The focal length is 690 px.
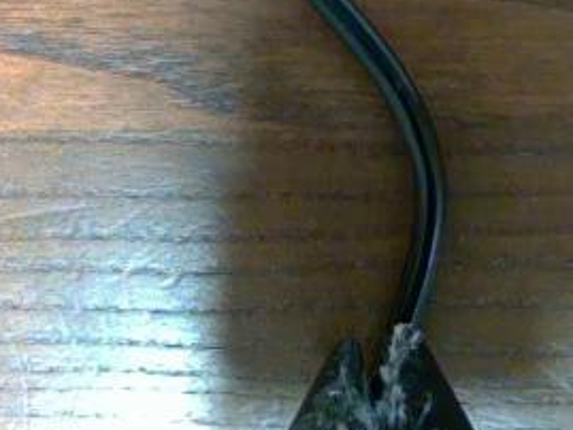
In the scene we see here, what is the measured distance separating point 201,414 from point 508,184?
57mm

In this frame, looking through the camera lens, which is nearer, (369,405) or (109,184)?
(369,405)

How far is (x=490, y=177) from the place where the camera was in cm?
9.5

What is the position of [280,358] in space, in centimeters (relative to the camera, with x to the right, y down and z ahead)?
(-0.1, 2.1, 10.5)

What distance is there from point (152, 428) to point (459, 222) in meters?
0.056

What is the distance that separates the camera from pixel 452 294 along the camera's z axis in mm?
99

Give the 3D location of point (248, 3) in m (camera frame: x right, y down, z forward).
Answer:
(-0.005, -0.029, 0.095)

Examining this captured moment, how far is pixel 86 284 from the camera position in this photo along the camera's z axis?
107 millimetres

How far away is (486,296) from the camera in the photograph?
9.8cm

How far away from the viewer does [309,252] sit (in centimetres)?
10.1

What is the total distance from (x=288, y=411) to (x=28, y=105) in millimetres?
59

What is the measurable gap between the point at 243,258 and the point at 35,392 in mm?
39

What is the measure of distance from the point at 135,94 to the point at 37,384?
1.86 inches

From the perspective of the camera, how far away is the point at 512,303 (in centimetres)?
9.8

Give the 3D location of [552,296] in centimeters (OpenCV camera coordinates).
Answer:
(3.8, 1.2, 9.7)

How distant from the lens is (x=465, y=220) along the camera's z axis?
9.6 cm

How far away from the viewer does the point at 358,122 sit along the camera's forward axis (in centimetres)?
9.6

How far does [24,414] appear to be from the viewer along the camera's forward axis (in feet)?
0.372

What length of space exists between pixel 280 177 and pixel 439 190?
0.023 meters
